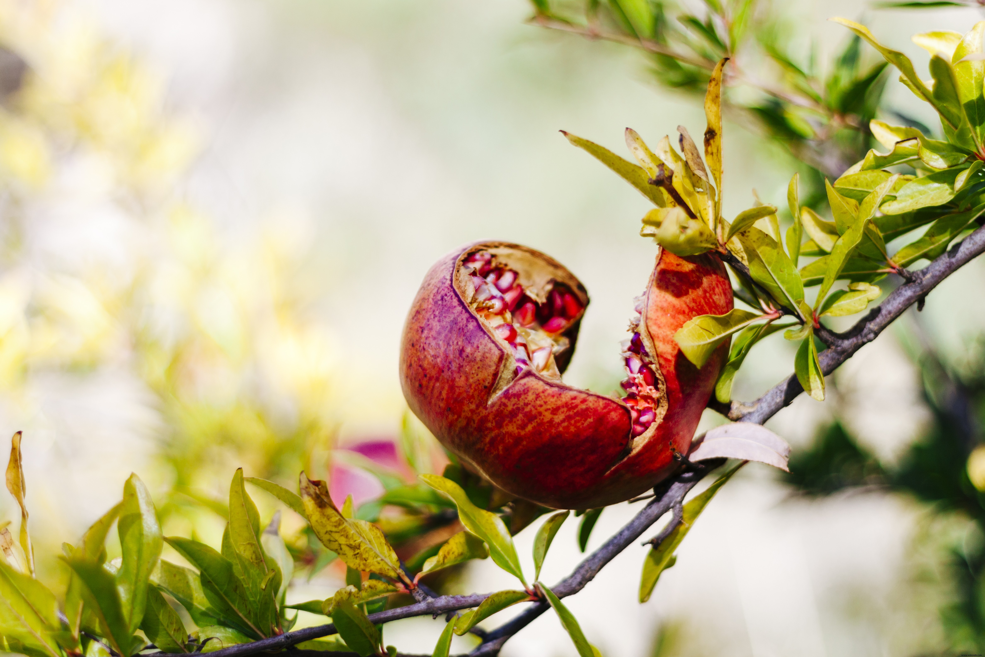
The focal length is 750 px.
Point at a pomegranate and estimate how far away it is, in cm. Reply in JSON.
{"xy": [524, 359], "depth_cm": 21.9}
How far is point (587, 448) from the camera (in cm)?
20.6
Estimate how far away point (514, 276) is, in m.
0.28
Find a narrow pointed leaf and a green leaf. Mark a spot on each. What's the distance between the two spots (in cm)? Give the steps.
Narrow pointed leaf: pixel (136, 550), depth ≈ 19.9 cm
Green leaf: pixel (250, 556), depth ≈ 22.5 cm
Gap across the image ≈ 2.4 cm
Depth gap = 22.5 - 19.9 = 2.6 cm
Total distance = √(gap across the image² + depth gap²) = √(2.4² + 2.6²) = 3.5 cm
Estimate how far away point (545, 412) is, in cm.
20.3
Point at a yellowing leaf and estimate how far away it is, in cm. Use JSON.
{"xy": [19, 497], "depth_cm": 20.8}
